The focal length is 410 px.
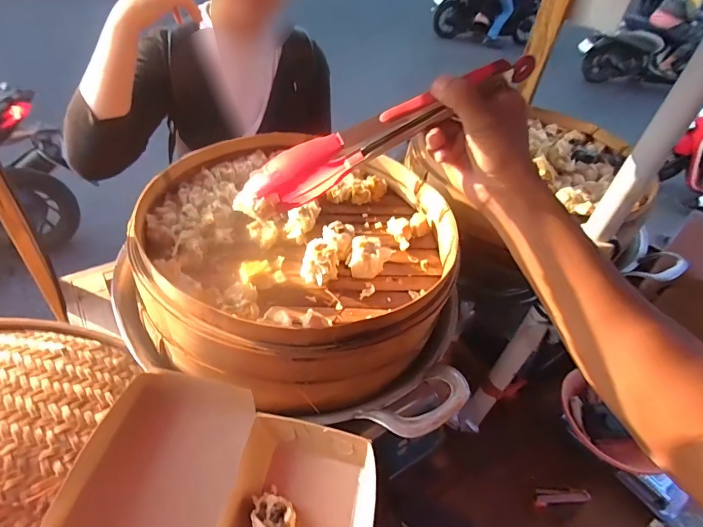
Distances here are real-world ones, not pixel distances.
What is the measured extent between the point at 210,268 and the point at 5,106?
6.222 ft

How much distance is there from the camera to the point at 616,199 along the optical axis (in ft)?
1.449

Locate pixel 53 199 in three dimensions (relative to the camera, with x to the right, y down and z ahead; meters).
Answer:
(-1.530, -0.331, 2.010)

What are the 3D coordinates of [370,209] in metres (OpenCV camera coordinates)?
(0.026, -0.080, 0.613)

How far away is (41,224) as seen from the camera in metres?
2.029

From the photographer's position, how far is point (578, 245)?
367 mm

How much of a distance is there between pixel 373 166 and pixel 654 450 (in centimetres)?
46.3

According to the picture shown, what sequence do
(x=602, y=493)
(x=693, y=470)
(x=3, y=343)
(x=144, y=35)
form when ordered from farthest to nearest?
(x=144, y=35) > (x=602, y=493) > (x=3, y=343) > (x=693, y=470)

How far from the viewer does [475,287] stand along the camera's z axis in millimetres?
739

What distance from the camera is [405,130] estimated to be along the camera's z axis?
1.307 ft

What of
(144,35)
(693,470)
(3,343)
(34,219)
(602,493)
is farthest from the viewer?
(34,219)

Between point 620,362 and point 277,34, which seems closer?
point 620,362

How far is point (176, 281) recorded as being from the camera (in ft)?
1.385

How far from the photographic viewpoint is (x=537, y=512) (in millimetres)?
633

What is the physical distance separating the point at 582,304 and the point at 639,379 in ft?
0.236

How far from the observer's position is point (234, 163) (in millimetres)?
604

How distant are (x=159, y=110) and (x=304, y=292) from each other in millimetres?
538

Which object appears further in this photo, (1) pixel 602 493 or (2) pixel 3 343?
(1) pixel 602 493

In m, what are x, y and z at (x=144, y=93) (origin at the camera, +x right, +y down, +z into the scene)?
(-0.386, -0.316, 0.741)

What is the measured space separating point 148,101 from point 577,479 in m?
0.976

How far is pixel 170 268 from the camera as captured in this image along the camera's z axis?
43.9cm

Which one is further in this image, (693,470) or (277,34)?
(277,34)

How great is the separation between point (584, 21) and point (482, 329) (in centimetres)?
69.2
